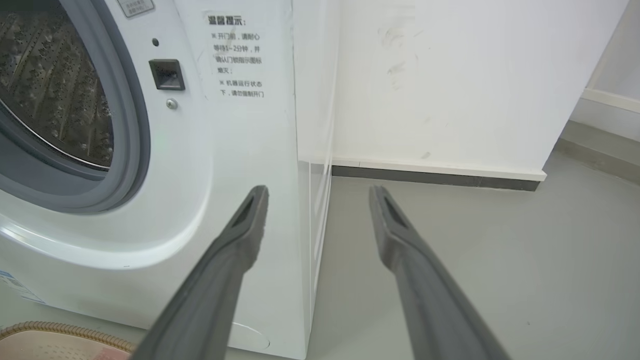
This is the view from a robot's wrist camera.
Along the viewing direction, how far away is the surface at (x=135, y=37) (cm)? Answer in JSON.
=> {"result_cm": 17.0}
how about the surface at (x=574, y=272), is it farther than 90 cm from the camera
Answer in JSON.
=> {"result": false}
What distance is there between the dark skirting strip at (x=435, y=179) and the surface at (x=134, y=104) (cm)? Answer in JSON.
=> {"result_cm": 84.6}
What's the camera depth reading for the dark skirting strip at (x=435, y=179) (cm)? Answer in JSON.
=> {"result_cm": 85.4}
I wonder if the surface at (x=134, y=104) is further away from the camera than the surface at (x=304, y=329). Answer in JSON.
=> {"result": false}
What distance separates the surface at (x=131, y=198) from the camera (cm)? Answer in JSON.
=> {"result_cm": 26.8}
What is the depth value of the surface at (x=439, y=233) (cm)? Answer in JSON.
=> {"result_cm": 69.5}
